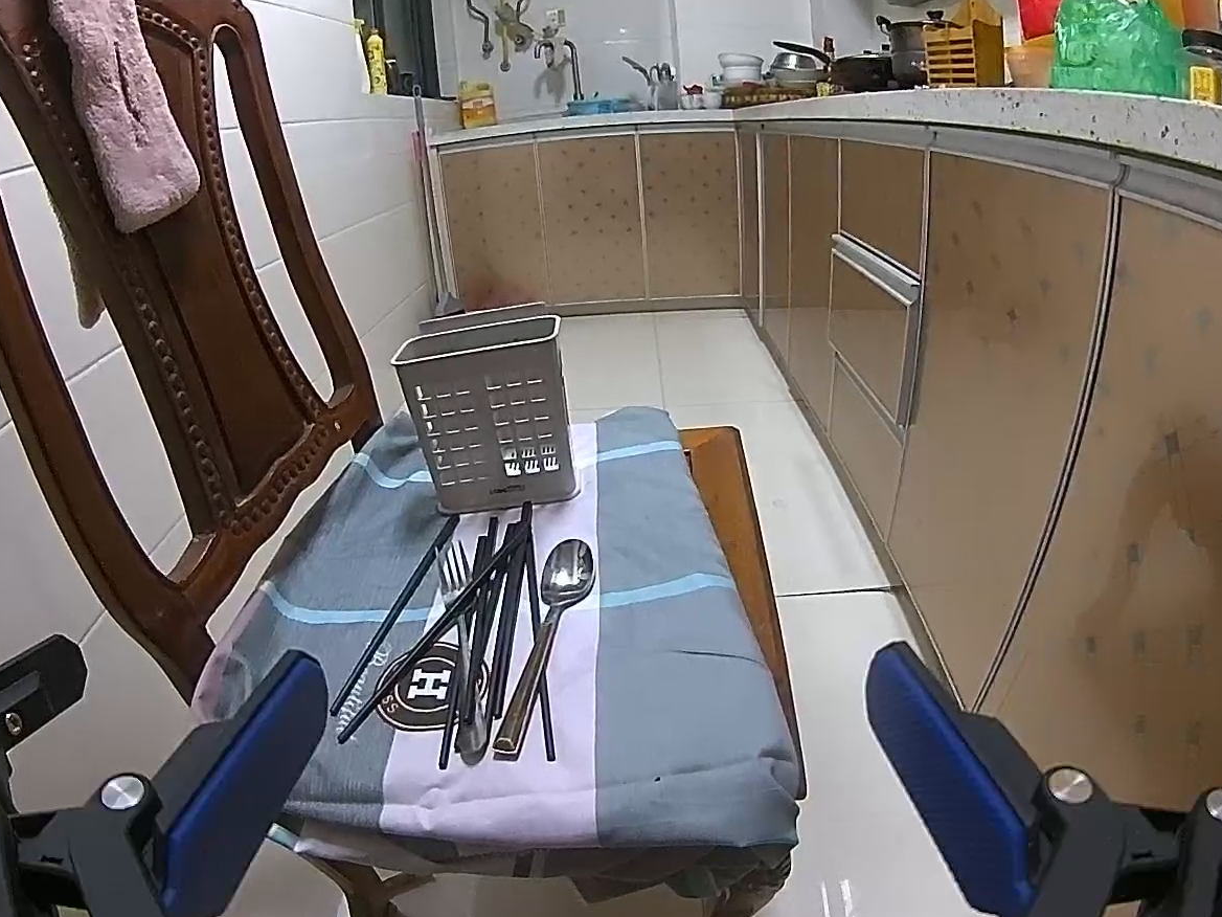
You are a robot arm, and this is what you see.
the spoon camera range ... 47.5 centimetres.
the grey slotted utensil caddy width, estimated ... 13.5 centimetres.
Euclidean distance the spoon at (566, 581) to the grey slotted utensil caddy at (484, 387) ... 17.9 centimetres.
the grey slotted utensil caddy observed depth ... 53.7 centimetres.
